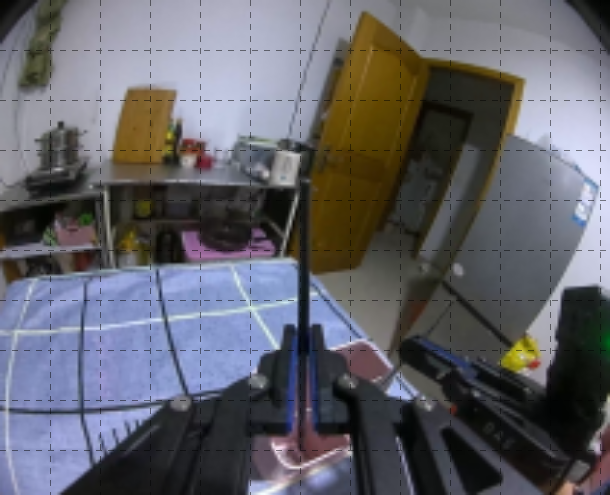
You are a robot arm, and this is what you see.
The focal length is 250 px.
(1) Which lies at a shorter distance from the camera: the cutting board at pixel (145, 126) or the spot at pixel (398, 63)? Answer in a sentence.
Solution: The cutting board at pixel (145, 126) is nearer.
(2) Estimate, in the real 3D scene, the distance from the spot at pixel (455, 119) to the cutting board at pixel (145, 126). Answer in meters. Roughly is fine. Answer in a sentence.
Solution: It comes to 3.2 meters.
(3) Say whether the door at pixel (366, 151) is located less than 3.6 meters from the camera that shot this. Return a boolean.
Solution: True
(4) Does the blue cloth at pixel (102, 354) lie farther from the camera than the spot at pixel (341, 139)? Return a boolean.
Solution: False
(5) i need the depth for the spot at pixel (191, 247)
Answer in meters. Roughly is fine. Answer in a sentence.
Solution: It's roughly 1.3 meters from the lens.
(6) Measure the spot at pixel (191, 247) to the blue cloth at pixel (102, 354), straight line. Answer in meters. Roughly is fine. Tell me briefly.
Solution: About 1.1 meters, straight-line.
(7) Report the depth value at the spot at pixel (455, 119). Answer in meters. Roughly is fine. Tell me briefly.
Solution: About 2.4 meters.
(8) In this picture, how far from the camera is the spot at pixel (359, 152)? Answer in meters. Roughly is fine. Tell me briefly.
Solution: Roughly 1.5 meters from the viewpoint.
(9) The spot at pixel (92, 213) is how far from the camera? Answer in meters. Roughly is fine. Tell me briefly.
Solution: Estimated at 0.8 meters.
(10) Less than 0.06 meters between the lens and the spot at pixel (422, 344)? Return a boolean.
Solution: False
